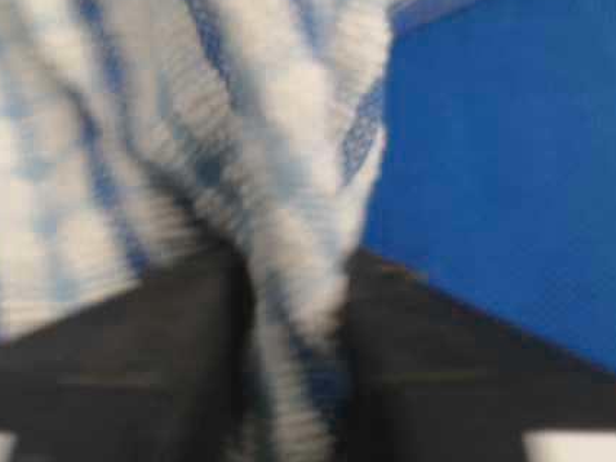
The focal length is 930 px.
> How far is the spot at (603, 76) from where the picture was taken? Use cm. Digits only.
18.4
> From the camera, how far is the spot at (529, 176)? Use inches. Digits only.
7.3
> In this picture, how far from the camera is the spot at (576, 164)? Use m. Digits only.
0.185
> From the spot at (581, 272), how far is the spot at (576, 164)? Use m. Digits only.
0.021
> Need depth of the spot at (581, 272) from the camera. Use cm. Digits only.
18.2
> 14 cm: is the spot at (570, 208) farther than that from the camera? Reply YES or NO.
YES
